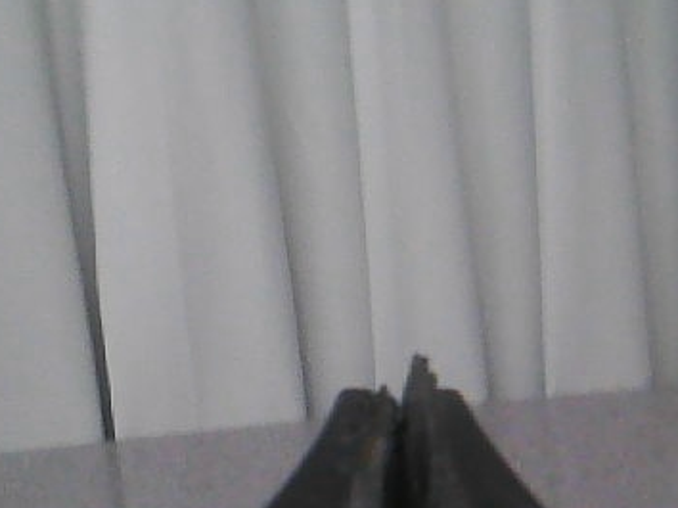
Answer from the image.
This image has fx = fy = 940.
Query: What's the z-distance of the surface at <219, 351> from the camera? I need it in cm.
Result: 74.2 centimeters
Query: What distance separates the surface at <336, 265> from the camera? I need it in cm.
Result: 74.1 centimeters
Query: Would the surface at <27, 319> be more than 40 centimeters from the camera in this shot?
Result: Yes
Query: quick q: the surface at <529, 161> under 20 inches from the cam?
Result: No
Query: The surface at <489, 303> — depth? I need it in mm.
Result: 745 millimeters
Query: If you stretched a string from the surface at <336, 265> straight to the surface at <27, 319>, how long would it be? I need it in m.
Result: 0.239 meters
